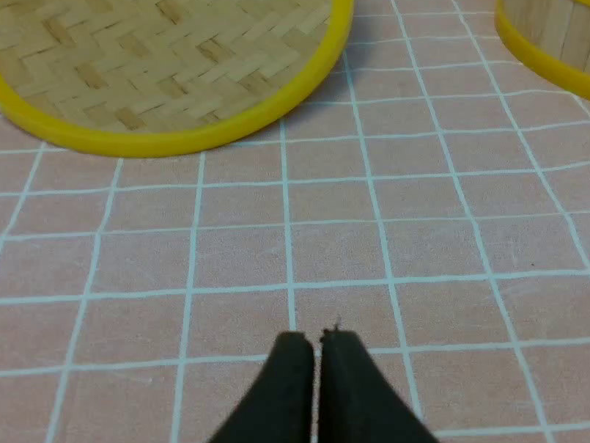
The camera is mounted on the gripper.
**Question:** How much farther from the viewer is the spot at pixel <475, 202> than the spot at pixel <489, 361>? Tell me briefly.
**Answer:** Looks like 7.5 centimeters.

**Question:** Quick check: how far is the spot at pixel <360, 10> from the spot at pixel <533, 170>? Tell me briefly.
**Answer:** ~22.2 centimeters

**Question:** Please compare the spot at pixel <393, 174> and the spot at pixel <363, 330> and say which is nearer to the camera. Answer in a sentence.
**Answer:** The closer one is the spot at pixel <363, 330>.

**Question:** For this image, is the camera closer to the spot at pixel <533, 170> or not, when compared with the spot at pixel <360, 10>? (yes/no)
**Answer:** yes

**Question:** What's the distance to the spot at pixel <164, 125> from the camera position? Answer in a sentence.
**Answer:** I'd estimate 40.3 centimeters.

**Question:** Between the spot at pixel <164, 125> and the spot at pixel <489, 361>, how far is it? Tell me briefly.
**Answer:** Roughly 23.5 centimeters in a straight line.

